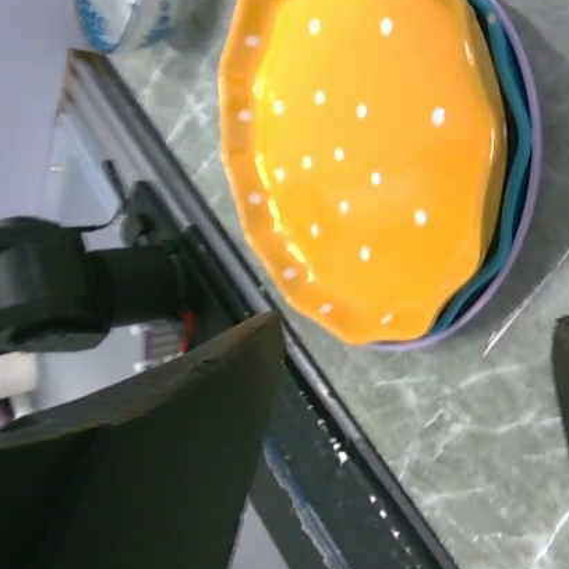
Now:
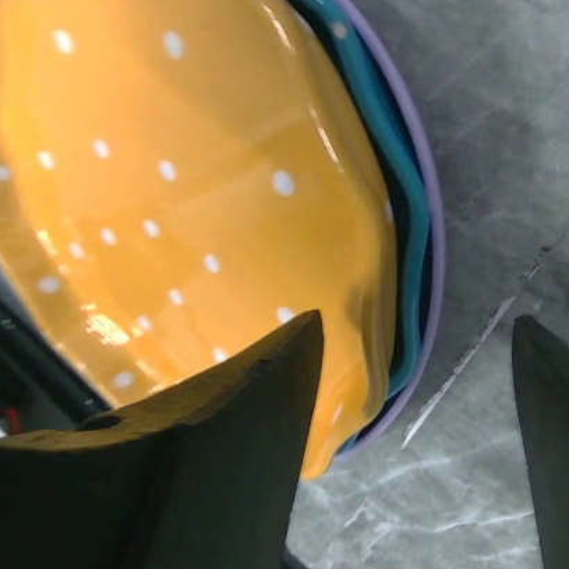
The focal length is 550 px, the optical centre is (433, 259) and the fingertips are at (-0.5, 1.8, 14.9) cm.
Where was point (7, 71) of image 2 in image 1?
[271, 46]
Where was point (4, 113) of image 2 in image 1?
[260, 74]
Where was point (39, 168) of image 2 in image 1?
[272, 112]
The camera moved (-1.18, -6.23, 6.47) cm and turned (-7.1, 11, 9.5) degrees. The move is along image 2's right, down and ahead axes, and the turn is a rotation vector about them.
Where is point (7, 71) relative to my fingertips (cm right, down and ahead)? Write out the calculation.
In image 1: (271, 46)
Lens distortion: small
Without the rotation = (271, 46) rotated by (7.1, -11, -9.5) degrees = (88, -16)
Parallax in y = -16 - 71 = -87 px
Pixels from centre = -16 - 259 = -275 px
Depth = (focal length * move down - pixels from centre * move ahead) / parallax = (550 * (-6.23) - (-275) * 6.47) / (-87) = (-3426.5 - (-1779.25)) / (-87) = -1647.25 / (-87) = 18.9 cm
Right of the camera ≈ -14.8 cm
Down from the camera ≈ -6.6 cm
Offset = (right, down, depth) - fingertips = (-14.8, -6.6, 18.9) - (-0.5, 1.8, 14.9) = (-14.3, -8.4, 4.0) cm
Is that point where the fingertips would close? no
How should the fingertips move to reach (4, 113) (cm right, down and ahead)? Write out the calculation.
In image 1: (260, 74)
Lens distortion: small
Without the rotation = (260, 74) rotated by (7.1, -11, -9.5) degrees = (83, 19)
Parallax in y = 19 - 113 = -94 px
Pixels from centre = 19 - 259 = -240 px
Depth = (focal length * move down - pixels from centre * move ahead) / parallax = (550 * (-6.23) - (-240) * 6.47) / (-94) = (-3426.5 - (-1552.8)) / (-94) = -1873.7 / (-94) = 19.9 cm
Right of the camera ≈ -15.7 cm
Down from the camera ≈ -5.4 cm
Offset = (right, down, depth) - fingertips = (-15.7, -5.4, 19.9) - (-0.5, 1.8, 14.9) = (-15.2, -7.2, 5.0) cm
Is that point where the fingertips would close? no
